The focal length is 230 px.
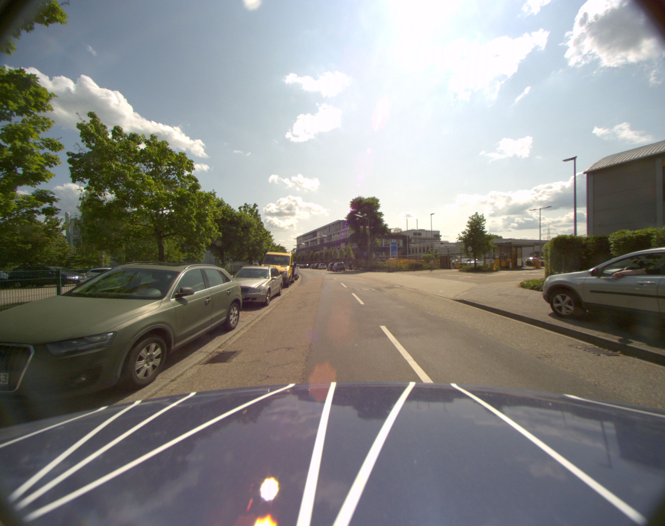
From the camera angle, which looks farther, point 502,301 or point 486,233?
point 486,233

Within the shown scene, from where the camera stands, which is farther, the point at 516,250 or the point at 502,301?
the point at 516,250

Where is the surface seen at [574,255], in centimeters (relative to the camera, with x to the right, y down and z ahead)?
(1065, -46, 1032)

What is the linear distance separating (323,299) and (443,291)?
21.0 feet

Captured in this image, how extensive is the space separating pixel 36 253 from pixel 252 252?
1786cm

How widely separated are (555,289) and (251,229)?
2229 centimetres

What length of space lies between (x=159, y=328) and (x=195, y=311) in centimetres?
83

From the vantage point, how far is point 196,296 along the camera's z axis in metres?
4.42

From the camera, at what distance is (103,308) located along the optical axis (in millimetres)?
3289

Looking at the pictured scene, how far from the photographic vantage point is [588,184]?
52.0ft

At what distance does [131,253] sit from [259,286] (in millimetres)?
36781

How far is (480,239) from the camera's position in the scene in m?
27.4

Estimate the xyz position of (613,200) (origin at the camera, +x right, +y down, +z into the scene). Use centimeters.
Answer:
(1779, -412, 1488)

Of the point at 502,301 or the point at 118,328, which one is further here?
the point at 502,301

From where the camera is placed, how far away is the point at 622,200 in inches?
572

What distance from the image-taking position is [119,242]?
464 inches

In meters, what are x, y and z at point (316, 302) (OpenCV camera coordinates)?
(-0.74, 1.58, 10.00)

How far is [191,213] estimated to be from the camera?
11.5m

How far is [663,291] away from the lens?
3772mm

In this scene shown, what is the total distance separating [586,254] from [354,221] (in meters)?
33.0

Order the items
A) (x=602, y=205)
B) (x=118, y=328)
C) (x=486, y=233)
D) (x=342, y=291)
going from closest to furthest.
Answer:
1. (x=118, y=328)
2. (x=342, y=291)
3. (x=602, y=205)
4. (x=486, y=233)

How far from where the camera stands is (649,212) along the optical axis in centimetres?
1361

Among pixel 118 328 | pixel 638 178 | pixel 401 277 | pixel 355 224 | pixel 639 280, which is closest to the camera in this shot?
pixel 118 328
